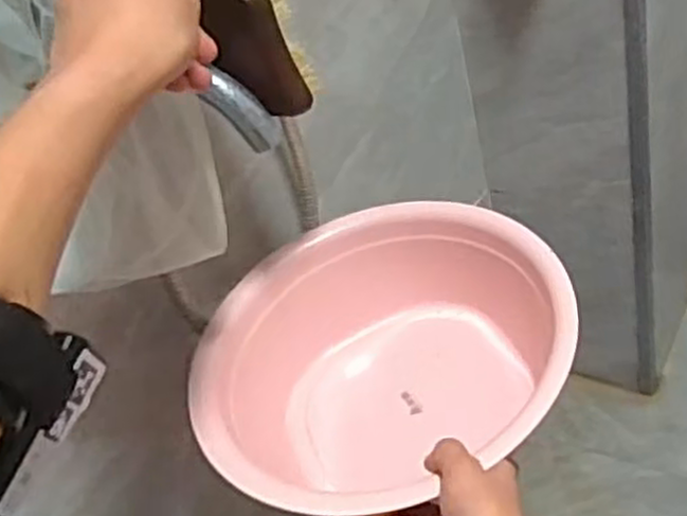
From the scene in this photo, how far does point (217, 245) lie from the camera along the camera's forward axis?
0.559m

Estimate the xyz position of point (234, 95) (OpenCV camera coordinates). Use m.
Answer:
(-0.068, -0.110, 0.542)

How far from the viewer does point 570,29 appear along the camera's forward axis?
0.814 m

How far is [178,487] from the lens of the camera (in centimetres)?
71.6

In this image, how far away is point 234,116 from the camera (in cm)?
54.5

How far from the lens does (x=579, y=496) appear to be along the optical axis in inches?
40.49

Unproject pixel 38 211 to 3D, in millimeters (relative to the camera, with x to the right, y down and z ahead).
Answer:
(-102, -18, 308)

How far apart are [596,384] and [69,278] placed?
2.873ft

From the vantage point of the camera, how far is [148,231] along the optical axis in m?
0.534

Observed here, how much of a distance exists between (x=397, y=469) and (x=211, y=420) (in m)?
0.143

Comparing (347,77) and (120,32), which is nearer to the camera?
(120,32)

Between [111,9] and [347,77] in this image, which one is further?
[347,77]

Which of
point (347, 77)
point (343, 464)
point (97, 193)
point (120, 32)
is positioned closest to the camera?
point (120, 32)

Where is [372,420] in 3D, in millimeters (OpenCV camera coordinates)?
(29, 130, 661)

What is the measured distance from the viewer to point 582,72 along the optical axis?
32.95 inches

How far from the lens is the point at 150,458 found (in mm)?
687

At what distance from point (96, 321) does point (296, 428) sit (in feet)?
0.565

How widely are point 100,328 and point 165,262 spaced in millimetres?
114

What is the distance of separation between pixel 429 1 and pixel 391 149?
6.98 inches

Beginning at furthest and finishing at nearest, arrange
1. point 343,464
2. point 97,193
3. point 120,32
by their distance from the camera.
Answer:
1. point 343,464
2. point 97,193
3. point 120,32

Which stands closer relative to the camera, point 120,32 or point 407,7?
point 120,32

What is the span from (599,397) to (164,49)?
0.968 meters

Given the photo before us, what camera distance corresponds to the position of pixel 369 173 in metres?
0.845
